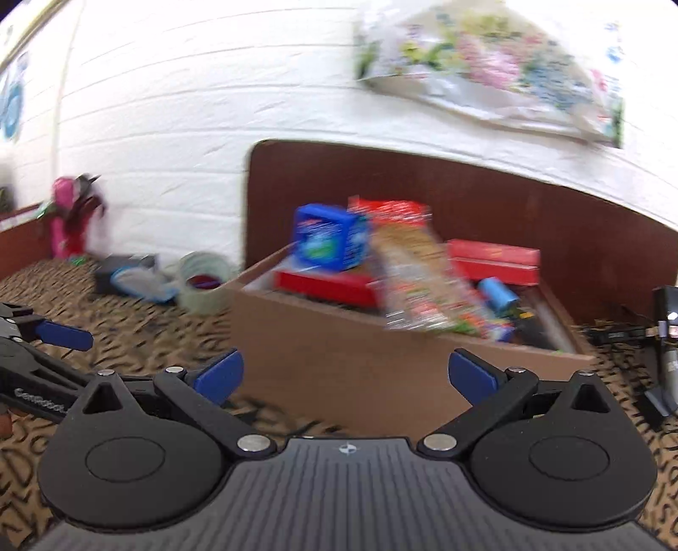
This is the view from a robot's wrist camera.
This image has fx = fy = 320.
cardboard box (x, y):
x=339, y=348
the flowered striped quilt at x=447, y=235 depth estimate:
Not in the image
